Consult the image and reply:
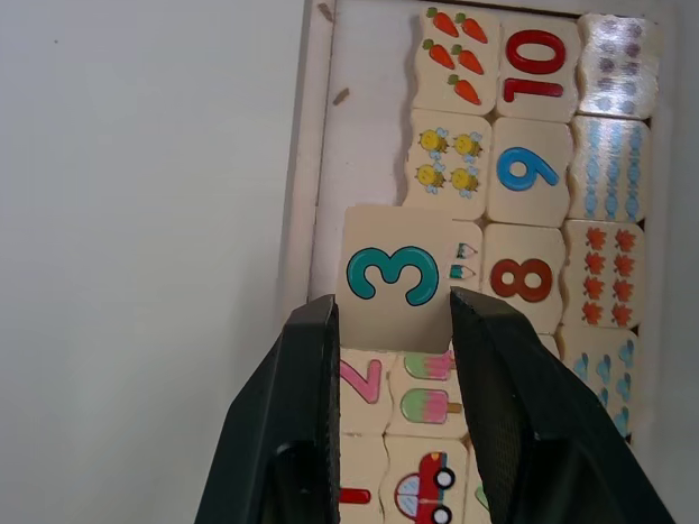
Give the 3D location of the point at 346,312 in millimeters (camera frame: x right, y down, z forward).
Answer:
(-1, 11, 98)

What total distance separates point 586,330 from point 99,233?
0.165m

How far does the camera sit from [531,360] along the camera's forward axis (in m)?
0.069

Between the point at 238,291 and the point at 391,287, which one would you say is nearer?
the point at 391,287

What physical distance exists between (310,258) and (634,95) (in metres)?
0.124

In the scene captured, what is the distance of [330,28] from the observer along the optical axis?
0.150 meters

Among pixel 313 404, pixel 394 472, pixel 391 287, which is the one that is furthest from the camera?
pixel 394 472

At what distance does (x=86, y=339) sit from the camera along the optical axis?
5.66 inches

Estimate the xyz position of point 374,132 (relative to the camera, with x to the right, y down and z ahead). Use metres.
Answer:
(0.008, -0.043, 0.148)

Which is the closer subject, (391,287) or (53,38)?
(391,287)

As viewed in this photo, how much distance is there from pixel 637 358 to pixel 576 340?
2.3cm

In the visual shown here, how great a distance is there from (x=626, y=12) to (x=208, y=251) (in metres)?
0.167

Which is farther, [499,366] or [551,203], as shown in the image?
[551,203]

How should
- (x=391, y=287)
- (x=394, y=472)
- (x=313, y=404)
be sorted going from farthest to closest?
(x=394, y=472) > (x=391, y=287) > (x=313, y=404)

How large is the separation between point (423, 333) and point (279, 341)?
35 mm

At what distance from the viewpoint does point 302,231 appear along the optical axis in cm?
14.6

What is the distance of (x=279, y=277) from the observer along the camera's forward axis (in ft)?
0.478

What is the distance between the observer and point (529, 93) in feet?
0.486

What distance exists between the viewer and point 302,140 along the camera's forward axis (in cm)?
14.8

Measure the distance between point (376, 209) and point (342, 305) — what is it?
0.023 m

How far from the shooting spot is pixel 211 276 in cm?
14.6

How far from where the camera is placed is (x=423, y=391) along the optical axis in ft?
0.473

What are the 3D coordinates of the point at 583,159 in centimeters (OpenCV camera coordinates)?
(7.9, -3.5, 14.8)
